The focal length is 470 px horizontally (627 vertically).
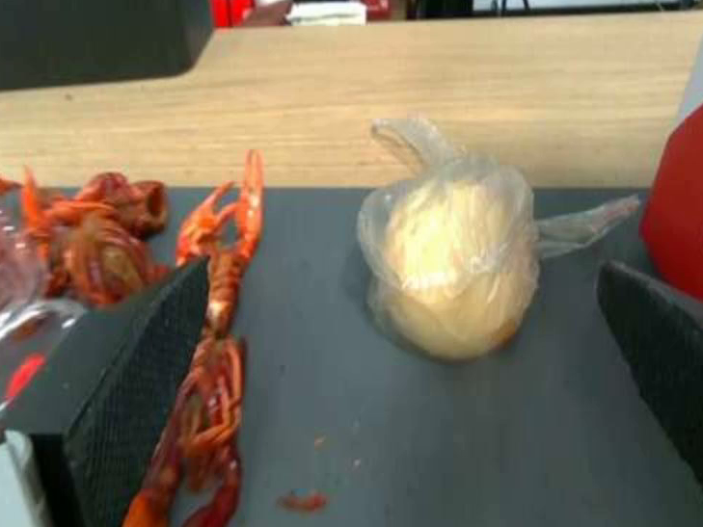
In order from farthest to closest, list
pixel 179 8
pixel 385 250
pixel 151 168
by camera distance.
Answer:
pixel 179 8 → pixel 151 168 → pixel 385 250

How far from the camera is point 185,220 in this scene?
0.30 m

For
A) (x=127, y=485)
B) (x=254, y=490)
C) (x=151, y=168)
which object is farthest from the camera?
(x=151, y=168)

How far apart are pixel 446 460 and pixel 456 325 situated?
52 mm

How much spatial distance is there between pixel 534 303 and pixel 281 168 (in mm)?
220

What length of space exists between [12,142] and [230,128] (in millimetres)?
226

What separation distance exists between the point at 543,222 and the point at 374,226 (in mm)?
124

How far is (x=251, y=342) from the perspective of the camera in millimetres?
263

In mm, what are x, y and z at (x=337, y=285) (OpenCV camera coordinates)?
(-8, 10, 288)

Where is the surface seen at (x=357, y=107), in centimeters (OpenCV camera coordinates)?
(0.6, -11.3, 44.3)

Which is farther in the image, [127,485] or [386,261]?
[386,261]

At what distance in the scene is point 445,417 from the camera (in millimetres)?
222

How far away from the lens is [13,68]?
1.745 feet

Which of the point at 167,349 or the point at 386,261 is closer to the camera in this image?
the point at 167,349

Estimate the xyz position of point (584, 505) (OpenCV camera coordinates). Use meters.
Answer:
(0.095, 0.074, 0.188)

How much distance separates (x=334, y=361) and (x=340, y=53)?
14.33 inches

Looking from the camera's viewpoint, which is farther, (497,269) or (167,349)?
(497,269)

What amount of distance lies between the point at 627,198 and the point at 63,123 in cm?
51.8

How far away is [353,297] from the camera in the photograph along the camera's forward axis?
281mm

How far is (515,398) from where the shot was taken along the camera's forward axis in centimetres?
22.4

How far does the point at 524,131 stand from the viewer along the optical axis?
38.6cm

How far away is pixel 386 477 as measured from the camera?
206 mm

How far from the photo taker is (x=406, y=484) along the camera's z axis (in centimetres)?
20.4
